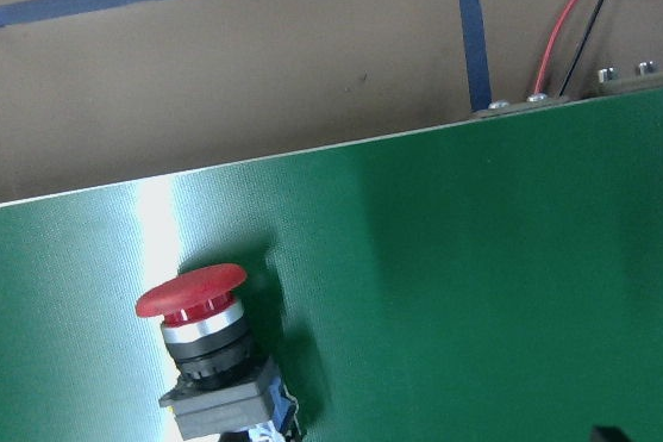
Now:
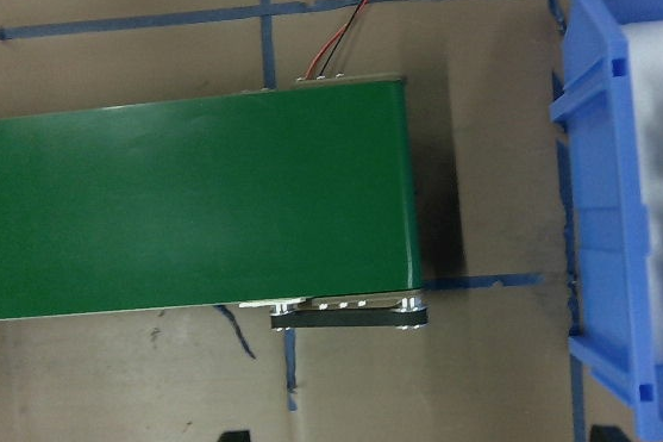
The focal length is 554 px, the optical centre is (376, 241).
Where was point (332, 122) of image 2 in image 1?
out of view
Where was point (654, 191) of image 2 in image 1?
out of view
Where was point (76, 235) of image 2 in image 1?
hidden
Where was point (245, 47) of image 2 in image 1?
[430, 7]
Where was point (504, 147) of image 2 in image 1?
out of view
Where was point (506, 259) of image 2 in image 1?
out of view
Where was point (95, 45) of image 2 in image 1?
[157, 26]
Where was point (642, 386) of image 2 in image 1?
out of view
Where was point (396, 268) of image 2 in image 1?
out of view
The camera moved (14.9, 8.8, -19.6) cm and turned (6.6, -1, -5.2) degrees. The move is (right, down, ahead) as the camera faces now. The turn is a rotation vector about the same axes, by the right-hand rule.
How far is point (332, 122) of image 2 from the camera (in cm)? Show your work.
In image 1: out of view, so can't triangulate
Depth ≈ 39.6 cm
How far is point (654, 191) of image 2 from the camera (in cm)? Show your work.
In image 1: out of view, so can't triangulate
Depth ≈ 42.3 cm
